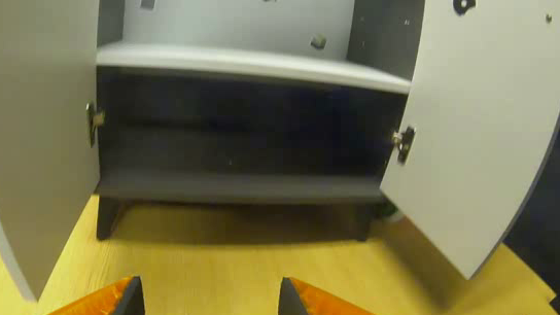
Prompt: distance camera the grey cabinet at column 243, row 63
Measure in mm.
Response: 374 mm

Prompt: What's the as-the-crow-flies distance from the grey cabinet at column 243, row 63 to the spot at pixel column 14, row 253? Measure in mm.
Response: 326 mm

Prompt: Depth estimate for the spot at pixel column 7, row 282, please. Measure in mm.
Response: 281 mm

